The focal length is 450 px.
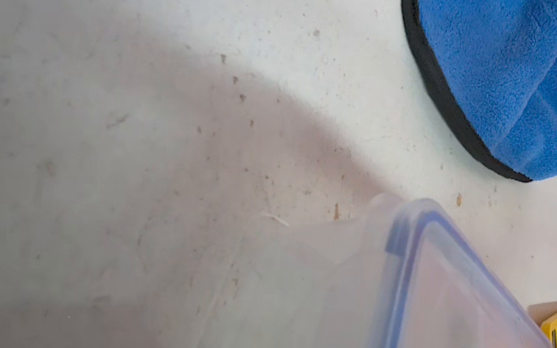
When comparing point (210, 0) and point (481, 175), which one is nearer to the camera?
point (210, 0)

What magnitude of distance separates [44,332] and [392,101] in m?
0.144

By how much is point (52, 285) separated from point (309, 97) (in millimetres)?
87

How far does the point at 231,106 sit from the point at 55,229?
50 mm

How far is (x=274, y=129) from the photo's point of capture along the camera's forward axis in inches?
5.68

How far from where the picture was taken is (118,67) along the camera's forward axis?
113 mm

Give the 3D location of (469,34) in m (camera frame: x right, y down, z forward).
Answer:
(0.108, -0.075, 0.234)

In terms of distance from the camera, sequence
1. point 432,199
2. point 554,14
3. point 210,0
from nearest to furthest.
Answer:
1. point 210,0
2. point 432,199
3. point 554,14

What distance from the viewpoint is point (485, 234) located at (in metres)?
0.264

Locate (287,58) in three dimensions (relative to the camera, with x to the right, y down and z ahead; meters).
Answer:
(0.004, -0.036, 0.149)

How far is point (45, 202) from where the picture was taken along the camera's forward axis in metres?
0.102

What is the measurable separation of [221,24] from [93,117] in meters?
0.043

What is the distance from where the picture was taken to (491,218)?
274 mm

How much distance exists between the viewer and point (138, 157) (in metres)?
0.115

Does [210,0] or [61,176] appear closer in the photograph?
[61,176]

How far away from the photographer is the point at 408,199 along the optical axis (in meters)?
0.198

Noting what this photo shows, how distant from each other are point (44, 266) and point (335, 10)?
0.394 ft

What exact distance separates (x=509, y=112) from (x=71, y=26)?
0.212m

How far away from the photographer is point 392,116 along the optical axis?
0.194 m

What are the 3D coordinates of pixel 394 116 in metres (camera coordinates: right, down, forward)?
(0.053, -0.024, 0.195)

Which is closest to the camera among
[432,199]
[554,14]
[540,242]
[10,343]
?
[10,343]

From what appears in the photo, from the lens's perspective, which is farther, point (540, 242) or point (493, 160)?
point (540, 242)

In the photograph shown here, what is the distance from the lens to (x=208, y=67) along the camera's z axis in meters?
0.129
